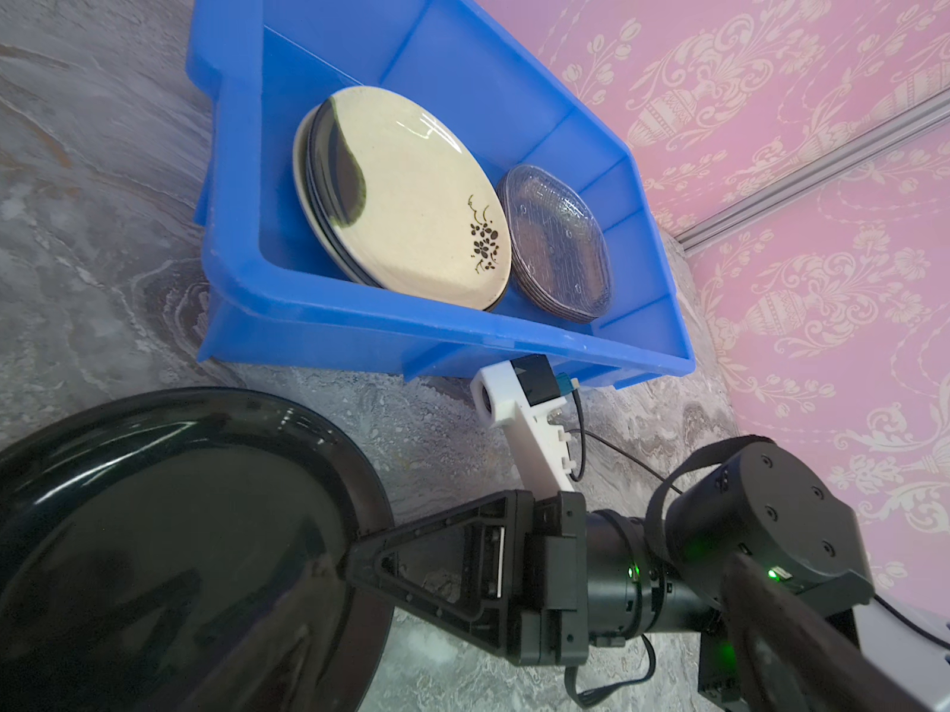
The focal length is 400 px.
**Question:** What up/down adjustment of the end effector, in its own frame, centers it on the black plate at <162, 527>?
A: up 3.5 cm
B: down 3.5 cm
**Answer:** B

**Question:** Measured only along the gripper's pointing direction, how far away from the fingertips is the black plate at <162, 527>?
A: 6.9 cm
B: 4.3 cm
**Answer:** B

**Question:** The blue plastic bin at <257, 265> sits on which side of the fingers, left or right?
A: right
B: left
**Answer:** B

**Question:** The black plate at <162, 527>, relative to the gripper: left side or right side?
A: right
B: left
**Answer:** B

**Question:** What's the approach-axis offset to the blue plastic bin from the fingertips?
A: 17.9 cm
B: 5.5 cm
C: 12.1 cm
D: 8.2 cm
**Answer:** B

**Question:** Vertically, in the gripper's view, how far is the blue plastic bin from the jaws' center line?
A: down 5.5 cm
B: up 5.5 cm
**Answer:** B

